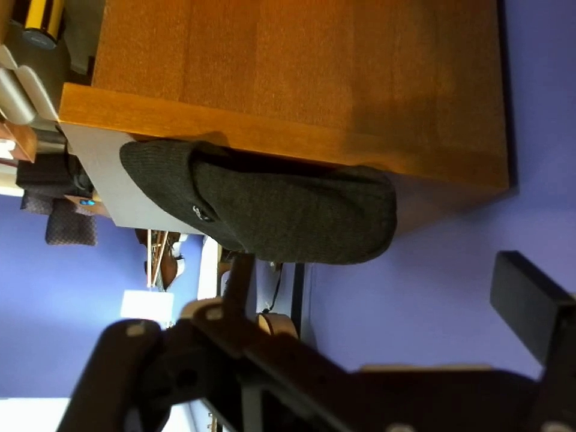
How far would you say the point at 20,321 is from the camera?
442.2 centimetres

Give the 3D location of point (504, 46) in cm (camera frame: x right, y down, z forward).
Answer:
(23.8, -18.7, 48.3)

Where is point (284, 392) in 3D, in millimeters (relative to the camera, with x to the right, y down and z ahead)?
(-1, 34, 84)

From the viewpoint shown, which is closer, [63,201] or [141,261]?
[63,201]

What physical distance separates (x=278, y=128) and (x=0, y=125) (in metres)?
3.069

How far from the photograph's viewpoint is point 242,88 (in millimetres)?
371

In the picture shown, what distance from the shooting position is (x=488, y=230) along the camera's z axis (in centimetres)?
46.1

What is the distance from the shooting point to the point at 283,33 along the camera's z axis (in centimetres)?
39.9

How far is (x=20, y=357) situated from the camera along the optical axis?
436.4 cm

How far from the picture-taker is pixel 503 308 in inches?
6.04

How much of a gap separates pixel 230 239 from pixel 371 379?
321 millimetres

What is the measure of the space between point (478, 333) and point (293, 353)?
424 millimetres

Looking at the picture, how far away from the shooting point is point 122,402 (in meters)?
0.084

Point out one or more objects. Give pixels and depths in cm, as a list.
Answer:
- shelf (294, 60): 39.3 cm
- beanie (294, 210): 31.6 cm

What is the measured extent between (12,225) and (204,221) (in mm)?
5038

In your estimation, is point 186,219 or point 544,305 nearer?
point 544,305

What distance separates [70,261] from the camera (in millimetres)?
4651

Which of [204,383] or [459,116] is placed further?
[459,116]
